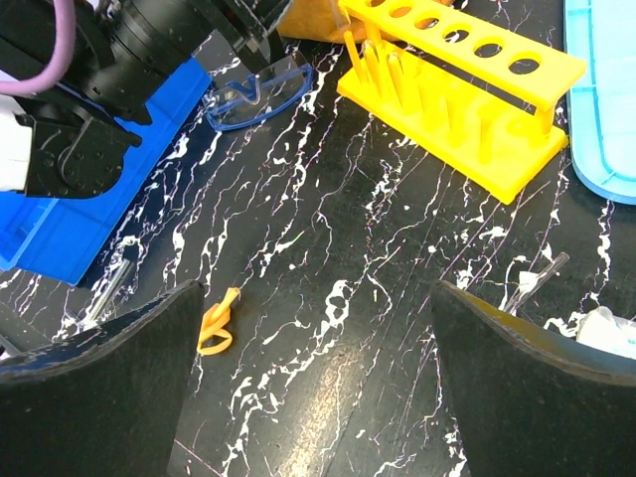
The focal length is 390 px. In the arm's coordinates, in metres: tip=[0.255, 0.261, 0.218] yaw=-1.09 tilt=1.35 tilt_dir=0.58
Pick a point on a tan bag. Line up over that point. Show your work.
Tan bag: at (310, 20)
Where the gripper would land: (414, 368)
Gap right in the picture ≈ -0.065 m
Gap up in the picture ≈ 0.383 m
Picture right, in the arm's axes = (cos(yaw), sin(yaw)) = (cos(-1.09), sin(-1.09)) = (0.462, -0.887)
Picture up, in the arm's axes = (-sin(yaw), cos(yaw)) = (0.887, 0.462)
Move = gap right × picture right + gap up × picture up = -0.065 × (0.462, -0.887) + 0.383 × (0.887, 0.462) = (0.310, 0.235) m
New position = tip + move = (0.255, 0.261) + (0.310, 0.235) = (0.565, 0.496) m
Distance to move = √(0.310² + 0.235²) = 0.389 m
Lined up to begin with (within 0.02 m)? 0.389 ≥ 0.02, so no
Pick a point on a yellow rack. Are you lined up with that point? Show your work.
Yellow rack: at (498, 143)
Where the gripper would land: (414, 368)
Gap right in the picture ≈ 0.098 m
Gap up in the picture ≈ 0.183 m
Picture right, in the arm's axes = (cos(yaw), sin(yaw)) = (cos(-1.09), sin(-1.09)) = (0.462, -0.887)
Picture up, in the arm's axes = (-sin(yaw), cos(yaw)) = (0.887, 0.462)
Move = gap right × picture right + gap up × picture up = 0.098 × (0.462, -0.887) + 0.183 × (0.887, 0.462) = (0.208, -0.002) m
New position = tip + move = (0.255, 0.261) + (0.208, -0.002) = (0.463, 0.259) m
Distance to move = √(0.208² + (-0.002)²) = 0.208 m
Lined up (within 0.02 m)? 0.208 ≥ 0.02, so no
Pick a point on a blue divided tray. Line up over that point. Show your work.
Blue divided tray: at (52, 238)
Where the gripper would land: (414, 368)
Gap right in the picture ≈ -0.383 m
Gap up in the picture ≈ 0.155 m
Picture right, in the arm's axes = (cos(yaw), sin(yaw)) = (cos(-1.09), sin(-1.09)) = (0.462, -0.887)
Picture up, in the arm's axes = (-sin(yaw), cos(yaw)) = (0.887, 0.462)
Move = gap right × picture right + gap up × picture up = -0.383 × (0.462, -0.887) + 0.155 × (0.887, 0.462) = (-0.039, 0.411) m
New position = tip + move = (0.255, 0.261) + (-0.039, 0.411) = (0.216, 0.672) m
Distance to move = √((-0.039)² + 0.411²) = 0.413 m
Lined up to begin with (within 0.02 m)? 0.413 ≥ 0.02, so no
